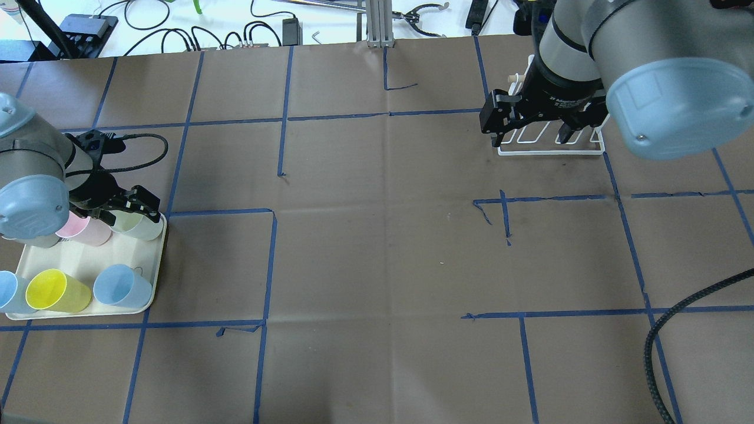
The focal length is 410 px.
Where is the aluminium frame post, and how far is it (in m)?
(380, 34), 1.032 m
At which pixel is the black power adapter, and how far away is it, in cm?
(291, 28), 121.7 cm
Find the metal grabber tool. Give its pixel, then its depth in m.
(412, 16), 1.209 m
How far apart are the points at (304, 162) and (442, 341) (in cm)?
49.0
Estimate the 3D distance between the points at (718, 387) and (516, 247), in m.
0.41
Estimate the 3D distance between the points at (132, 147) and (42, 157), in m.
0.49
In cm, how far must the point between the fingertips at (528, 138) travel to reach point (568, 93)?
15.9
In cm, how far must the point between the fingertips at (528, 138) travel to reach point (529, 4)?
18.0
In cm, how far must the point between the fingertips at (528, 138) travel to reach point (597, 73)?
18.6
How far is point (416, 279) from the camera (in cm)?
81.4
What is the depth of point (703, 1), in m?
0.27
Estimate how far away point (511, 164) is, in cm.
91.0
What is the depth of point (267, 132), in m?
0.98
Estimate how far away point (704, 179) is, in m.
0.87
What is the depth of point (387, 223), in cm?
86.7
